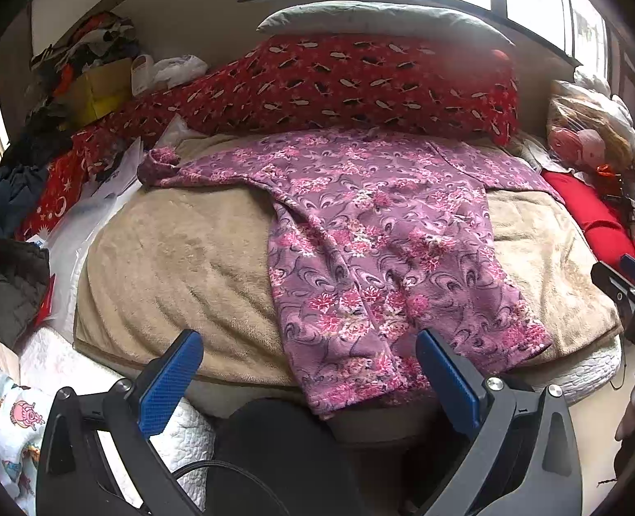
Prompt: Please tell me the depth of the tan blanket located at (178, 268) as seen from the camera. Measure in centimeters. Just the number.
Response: 24.1

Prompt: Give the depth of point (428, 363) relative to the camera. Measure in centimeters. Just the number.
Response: 9.4

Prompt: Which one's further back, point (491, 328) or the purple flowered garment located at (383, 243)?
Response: purple flowered garment located at (383, 243)

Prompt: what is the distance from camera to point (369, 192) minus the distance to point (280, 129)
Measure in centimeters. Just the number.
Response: -26.7

